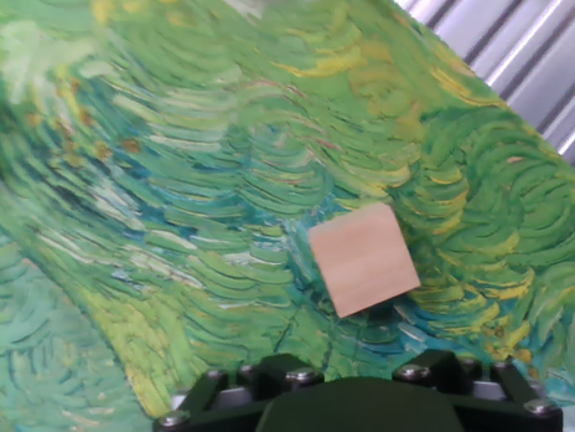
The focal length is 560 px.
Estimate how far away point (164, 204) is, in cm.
41.7
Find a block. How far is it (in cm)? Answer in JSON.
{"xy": [359, 250], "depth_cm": 37.8}
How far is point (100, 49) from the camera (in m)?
0.41
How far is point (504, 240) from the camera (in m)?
0.45
